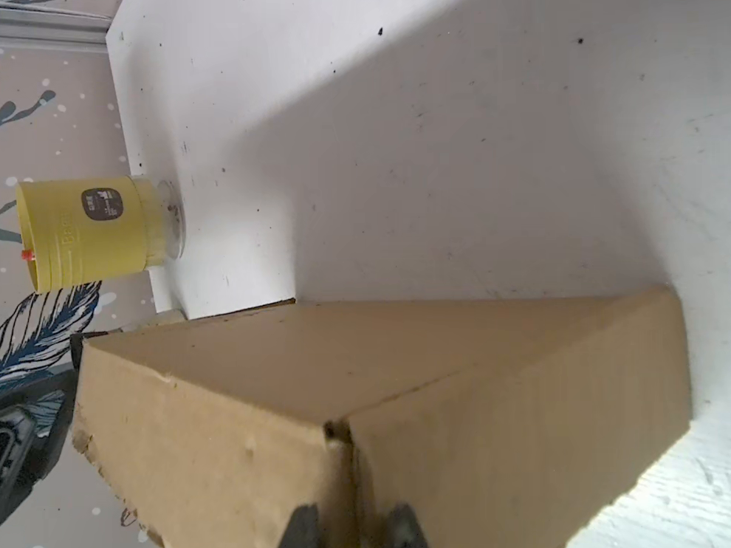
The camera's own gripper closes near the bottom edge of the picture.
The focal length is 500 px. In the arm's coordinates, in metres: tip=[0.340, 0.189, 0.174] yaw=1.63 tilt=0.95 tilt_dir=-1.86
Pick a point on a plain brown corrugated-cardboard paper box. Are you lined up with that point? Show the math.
Plain brown corrugated-cardboard paper box: at (491, 411)
Going straight down, the gripper lands at: (442, 476)
Gap right in the picture ≈ 0.001 m
Gap up in the picture ≈ 0.010 m
Picture right, in the arm's axes = (cos(yaw), sin(yaw)) = (cos(1.63), sin(1.63)) = (-0.059, 0.998)
Picture up, in the arm's axes = (-sin(yaw), cos(yaw)) = (-0.998, -0.059)
Move = gap right * picture right + gap up * picture up = 0.001 * (-0.059, 0.998) + 0.010 * (-0.998, -0.059) = (-0.010, 0.000) m
New position = tip + move = (0.340, 0.189) + (-0.010, 0.000) = (0.330, 0.189) m
Distance to move = sqrt((-0.010)^2 + 0.000^2) = 0.010 m
Lined up (within 0.02 m)? 0.010 < 0.02, so yes
